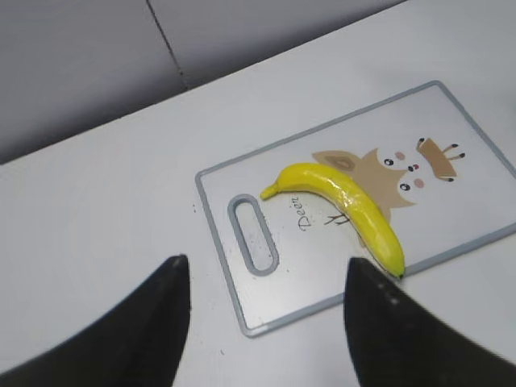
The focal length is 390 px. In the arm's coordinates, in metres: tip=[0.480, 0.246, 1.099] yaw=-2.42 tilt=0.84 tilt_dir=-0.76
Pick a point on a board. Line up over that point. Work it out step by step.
Board: pixel (476, 172)
Spot straight below the gripper: (292, 360)
Offset right in the image ~ 0.224 m
Offset up in the image ~ 0.206 m
Image right, in the arm's axes = (cos(yaw), sin(yaw)) = (cos(-2.42), sin(-2.42)) = (-0.751, -0.661)
Image up, in the arm's axes = (-sin(yaw), cos(yaw)) = (0.661, -0.751)
Move = offset right * image right + offset up * image up = 0.224 * (-0.751, -0.661) + 0.206 * (0.661, -0.751) = (-0.032, -0.303) m
Goal = tip + move = (0.480, 0.246) + (-0.032, -0.303) = (0.448, -0.057) m
Length of the move = sqrt((-0.032)**2 + (-0.303)**2) = 0.305 m
Lined up before moving (within 0.02 m)? 0.305 >= 0.02, so no
